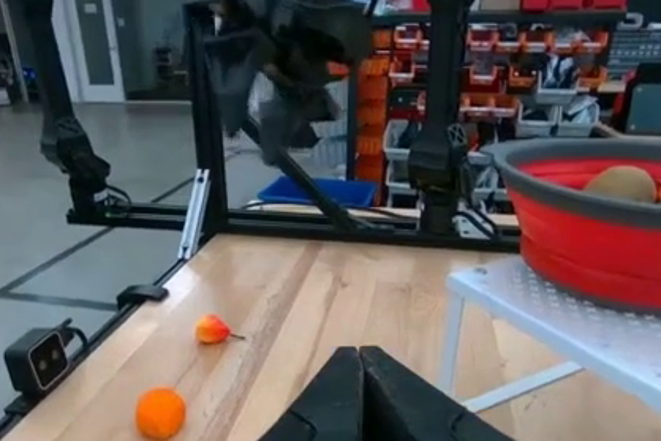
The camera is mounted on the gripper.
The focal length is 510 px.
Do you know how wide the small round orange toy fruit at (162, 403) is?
~3.9 cm
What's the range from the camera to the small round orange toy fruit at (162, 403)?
~41.9 cm
